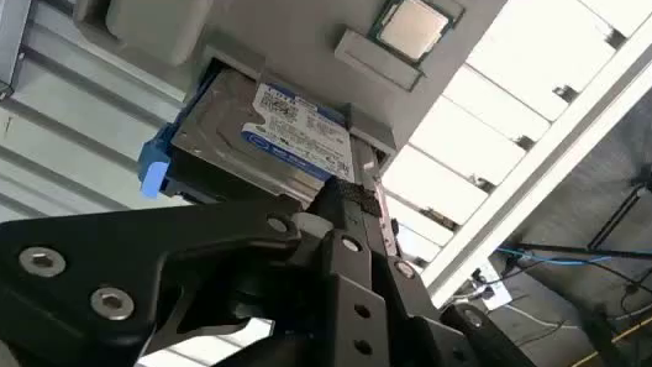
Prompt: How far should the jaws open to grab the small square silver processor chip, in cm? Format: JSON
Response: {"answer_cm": 3.3}

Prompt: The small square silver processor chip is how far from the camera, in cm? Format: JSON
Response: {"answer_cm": 28.5}

